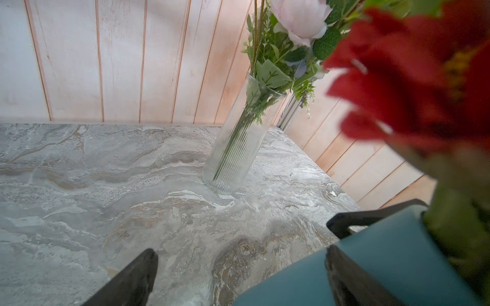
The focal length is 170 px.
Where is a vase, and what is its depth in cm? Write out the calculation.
Pixel: (250, 118)
Opposite edges: (214, 190), (266, 86)
Size in pixels = √((266 − 214)² + (190 − 86)²) = 116 px
True size ≈ 20.1 cm
Depth = focal length × true size ÷ size in pixels = 170 × 20.1 ÷ 116 = 29.5 cm
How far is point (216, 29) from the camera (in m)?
0.391
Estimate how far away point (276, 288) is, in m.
0.138
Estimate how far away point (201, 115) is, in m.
0.511
